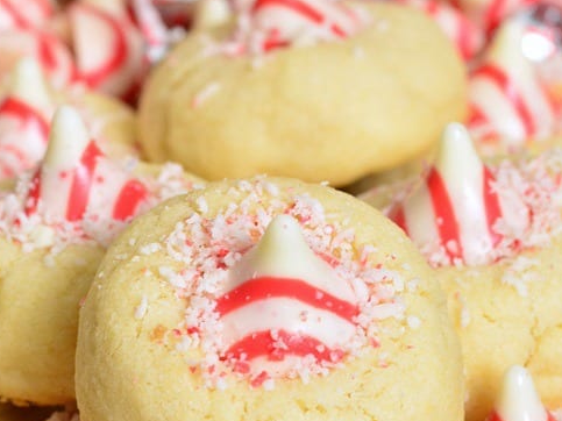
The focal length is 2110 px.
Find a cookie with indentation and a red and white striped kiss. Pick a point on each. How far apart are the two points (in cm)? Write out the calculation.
Cookie with indentation: at (268, 359), depth ~ 25.2 cm
Red and white striped kiss: at (284, 302), depth ~ 24.9 cm
Gap across the image ~ 0.7 cm
Depth gap = 25.2 - 24.9 = 0.3 cm
Straight-line distance = sqrt(gap across the image**2 + depth gap**2) = sqrt(0.7**2 + 0.3**2) = 0.8 cm
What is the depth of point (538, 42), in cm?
37.1
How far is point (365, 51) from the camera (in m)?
0.318
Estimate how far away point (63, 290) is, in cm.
27.8
